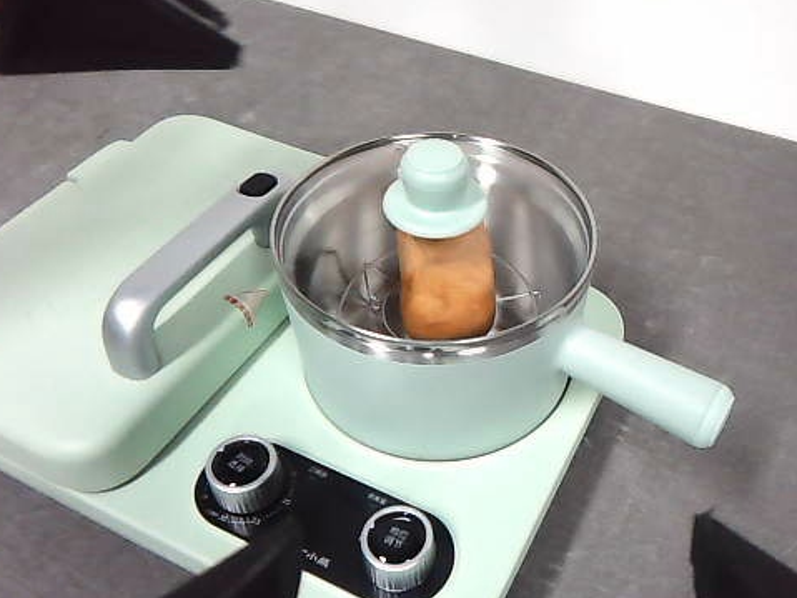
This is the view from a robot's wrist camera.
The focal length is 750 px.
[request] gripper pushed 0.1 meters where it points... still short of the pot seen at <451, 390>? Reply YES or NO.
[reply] YES.
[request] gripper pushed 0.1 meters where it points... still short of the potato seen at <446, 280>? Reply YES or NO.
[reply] YES.
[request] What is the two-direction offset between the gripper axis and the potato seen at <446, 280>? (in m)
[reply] left: 0.024; down: 0.022
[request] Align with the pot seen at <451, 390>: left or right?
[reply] left
